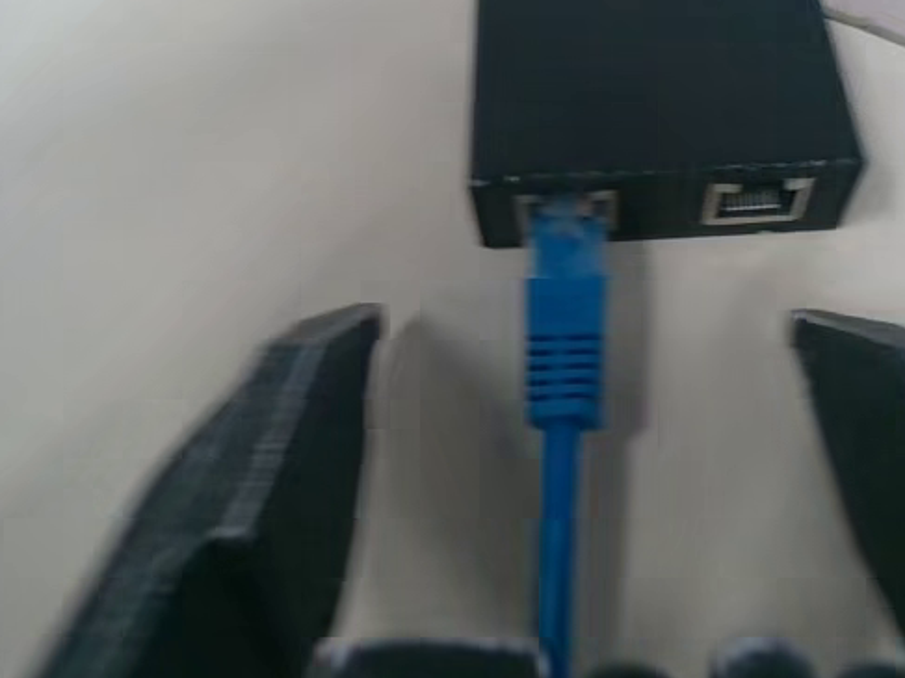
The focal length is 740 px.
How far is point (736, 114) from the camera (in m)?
0.107
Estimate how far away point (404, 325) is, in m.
0.111
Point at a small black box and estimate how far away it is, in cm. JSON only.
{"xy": [669, 84], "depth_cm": 11.0}
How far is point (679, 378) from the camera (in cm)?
10.4
